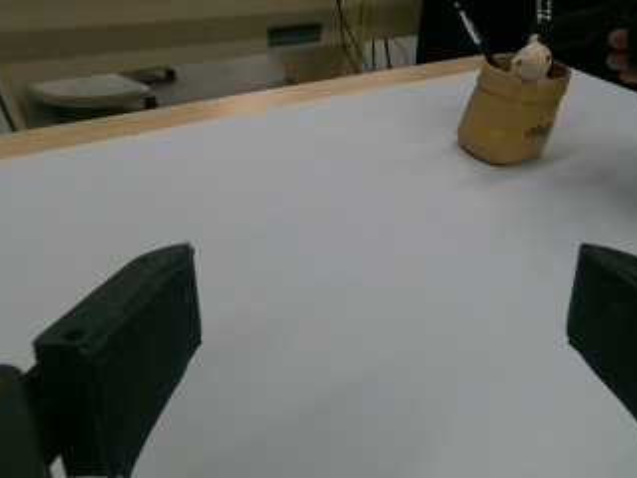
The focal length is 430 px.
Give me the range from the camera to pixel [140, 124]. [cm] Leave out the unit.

45.4

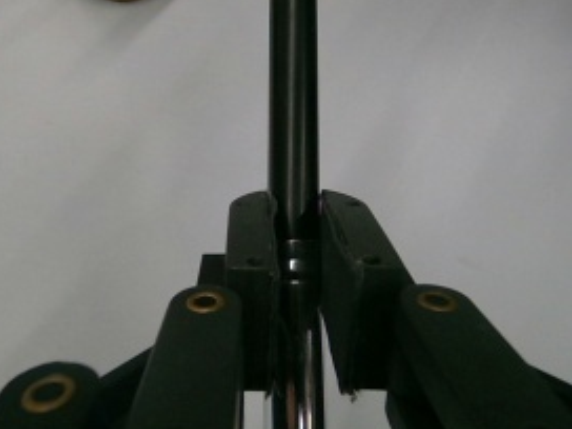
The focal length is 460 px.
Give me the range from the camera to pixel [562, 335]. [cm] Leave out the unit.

19.2

